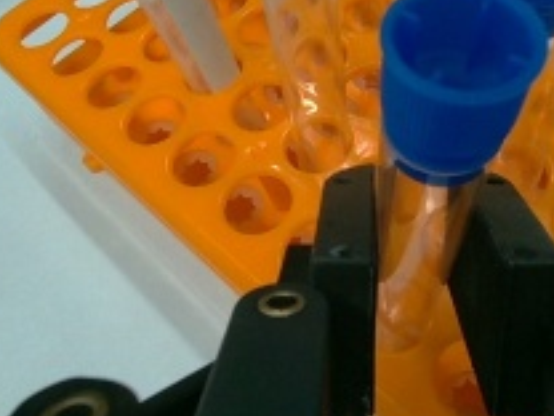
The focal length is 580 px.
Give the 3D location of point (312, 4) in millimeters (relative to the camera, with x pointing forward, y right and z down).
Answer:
(109, 7, -39)

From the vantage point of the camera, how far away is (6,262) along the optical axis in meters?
0.222

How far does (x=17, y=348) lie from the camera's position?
0.203 m

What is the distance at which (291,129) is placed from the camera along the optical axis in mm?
145

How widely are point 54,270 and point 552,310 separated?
18.3 cm

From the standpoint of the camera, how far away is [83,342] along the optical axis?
0.198 m

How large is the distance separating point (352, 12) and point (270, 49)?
0.091 feet

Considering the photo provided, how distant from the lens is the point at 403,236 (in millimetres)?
71

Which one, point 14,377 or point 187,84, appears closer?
point 187,84

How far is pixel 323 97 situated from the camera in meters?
0.131

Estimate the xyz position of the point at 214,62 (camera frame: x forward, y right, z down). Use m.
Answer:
(0.161, -0.017, -0.040)

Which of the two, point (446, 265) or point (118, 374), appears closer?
point (446, 265)

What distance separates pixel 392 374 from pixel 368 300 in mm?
44

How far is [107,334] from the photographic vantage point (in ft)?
0.646

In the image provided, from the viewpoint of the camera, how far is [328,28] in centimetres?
11.5

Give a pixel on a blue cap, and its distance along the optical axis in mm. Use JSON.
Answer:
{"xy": [443, 134], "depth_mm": 48}

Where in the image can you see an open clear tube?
(304, 9)

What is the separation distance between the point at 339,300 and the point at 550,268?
0.084 feet

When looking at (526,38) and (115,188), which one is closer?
(526,38)
